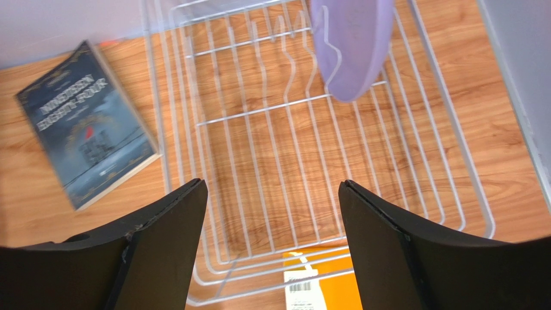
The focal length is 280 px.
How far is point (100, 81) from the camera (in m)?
0.410
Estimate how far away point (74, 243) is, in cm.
6.8
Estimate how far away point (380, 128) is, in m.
0.391
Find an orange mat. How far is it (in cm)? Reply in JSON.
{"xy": [330, 284], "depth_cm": 35.2}
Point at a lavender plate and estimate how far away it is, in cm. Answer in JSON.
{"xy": [352, 45], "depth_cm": 29.6}
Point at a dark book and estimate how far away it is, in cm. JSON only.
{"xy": [84, 122], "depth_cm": 40.7}
